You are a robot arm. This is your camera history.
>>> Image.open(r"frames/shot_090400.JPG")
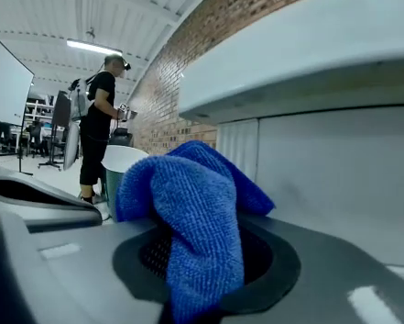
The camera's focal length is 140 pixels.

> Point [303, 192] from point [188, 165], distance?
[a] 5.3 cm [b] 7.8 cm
b
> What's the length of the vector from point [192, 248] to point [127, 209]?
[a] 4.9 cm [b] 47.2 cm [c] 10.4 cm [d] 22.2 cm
a
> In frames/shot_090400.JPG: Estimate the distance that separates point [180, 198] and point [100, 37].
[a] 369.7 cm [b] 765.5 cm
a
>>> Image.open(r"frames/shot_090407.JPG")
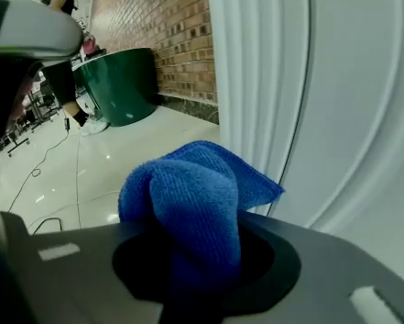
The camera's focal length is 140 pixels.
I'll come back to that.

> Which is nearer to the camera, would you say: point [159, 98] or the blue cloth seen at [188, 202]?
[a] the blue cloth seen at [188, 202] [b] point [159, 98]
a
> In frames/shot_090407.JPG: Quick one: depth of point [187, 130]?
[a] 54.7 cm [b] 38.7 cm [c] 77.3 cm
c
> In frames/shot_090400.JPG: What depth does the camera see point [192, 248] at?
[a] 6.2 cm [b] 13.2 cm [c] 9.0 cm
a
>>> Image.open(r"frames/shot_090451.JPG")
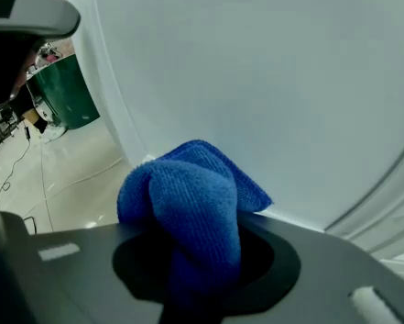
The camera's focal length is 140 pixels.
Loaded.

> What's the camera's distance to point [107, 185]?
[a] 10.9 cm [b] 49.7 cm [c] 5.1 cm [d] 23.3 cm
b
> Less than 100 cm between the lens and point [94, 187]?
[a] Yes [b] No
a
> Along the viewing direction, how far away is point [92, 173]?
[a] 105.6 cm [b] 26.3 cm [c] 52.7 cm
c
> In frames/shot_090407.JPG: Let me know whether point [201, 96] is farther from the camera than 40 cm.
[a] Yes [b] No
a
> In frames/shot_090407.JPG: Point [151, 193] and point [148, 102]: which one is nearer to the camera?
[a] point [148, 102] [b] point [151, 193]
b
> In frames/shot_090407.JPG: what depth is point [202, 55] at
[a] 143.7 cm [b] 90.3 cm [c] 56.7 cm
c
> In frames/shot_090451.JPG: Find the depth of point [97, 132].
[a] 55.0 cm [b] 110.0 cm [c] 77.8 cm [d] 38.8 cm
c
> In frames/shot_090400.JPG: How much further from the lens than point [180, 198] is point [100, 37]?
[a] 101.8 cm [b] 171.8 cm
b
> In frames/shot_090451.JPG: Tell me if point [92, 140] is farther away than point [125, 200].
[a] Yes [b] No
a
